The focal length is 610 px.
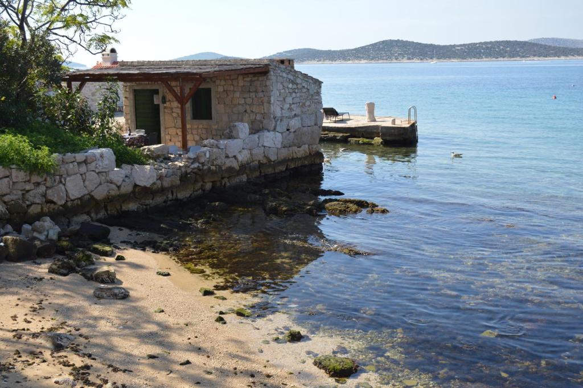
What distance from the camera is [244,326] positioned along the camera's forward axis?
28.5 feet

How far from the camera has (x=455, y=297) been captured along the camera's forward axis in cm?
1005

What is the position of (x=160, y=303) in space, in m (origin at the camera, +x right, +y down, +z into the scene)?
(-1.98, 1.66, 9.16)

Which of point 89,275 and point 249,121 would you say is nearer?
point 89,275

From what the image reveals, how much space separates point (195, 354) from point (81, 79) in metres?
13.6

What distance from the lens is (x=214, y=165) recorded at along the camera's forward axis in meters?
17.6

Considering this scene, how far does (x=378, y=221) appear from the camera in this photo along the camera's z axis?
50.2 feet

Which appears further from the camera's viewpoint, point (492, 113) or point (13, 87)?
point (492, 113)

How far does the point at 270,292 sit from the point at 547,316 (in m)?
4.37

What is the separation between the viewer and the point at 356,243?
13.2 metres

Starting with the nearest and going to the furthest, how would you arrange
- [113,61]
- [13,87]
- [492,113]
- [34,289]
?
[34,289], [13,87], [113,61], [492,113]

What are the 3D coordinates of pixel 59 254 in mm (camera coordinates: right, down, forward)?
(-4128, 1084, 10805)

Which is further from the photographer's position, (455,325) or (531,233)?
(531,233)

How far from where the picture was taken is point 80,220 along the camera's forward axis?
1303cm

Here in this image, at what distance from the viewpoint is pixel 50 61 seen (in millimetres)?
15781

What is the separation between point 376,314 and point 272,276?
240 cm

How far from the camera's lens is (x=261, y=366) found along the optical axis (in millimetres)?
7480

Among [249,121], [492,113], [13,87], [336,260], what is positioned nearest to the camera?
[336,260]

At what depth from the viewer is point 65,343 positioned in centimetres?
721

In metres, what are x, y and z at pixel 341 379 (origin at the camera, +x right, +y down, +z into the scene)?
(0.60, 2.21, 7.24)

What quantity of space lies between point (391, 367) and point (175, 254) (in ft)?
18.7

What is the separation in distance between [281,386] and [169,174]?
961 cm

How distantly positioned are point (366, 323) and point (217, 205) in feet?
25.5
